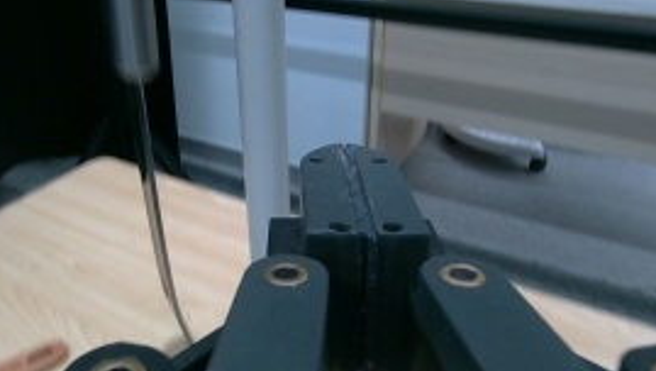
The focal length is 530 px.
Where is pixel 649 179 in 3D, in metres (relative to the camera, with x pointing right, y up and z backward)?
(1.084, 0.023, -1.843)

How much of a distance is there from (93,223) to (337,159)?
1.795ft

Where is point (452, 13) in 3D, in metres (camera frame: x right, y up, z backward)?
(0.243, 0.337, -1.034)

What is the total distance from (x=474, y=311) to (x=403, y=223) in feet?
0.075

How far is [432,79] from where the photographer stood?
1.457 m

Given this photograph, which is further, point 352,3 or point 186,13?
point 186,13

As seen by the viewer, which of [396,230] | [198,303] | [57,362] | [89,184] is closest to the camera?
[396,230]

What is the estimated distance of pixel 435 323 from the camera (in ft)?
0.227

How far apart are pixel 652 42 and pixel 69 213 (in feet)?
3.069

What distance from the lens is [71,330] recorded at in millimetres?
458

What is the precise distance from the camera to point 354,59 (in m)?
1.483

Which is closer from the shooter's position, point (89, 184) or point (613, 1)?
point (89, 184)

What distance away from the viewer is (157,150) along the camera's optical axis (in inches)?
64.99

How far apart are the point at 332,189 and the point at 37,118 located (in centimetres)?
177.0

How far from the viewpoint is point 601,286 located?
4.565ft

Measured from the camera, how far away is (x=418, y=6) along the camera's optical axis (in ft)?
3.493

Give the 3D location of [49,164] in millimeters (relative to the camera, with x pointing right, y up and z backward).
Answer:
(-932, 69, -1723)

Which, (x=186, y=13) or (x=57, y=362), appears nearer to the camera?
(x=57, y=362)

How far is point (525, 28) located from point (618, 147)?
516mm

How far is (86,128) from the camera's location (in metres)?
1.743

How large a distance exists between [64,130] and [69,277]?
1361 mm

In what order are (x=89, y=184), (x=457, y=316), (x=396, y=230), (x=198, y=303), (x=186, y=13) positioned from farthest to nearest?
(x=186, y=13)
(x=89, y=184)
(x=198, y=303)
(x=396, y=230)
(x=457, y=316)

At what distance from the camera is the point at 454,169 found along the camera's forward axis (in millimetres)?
1888
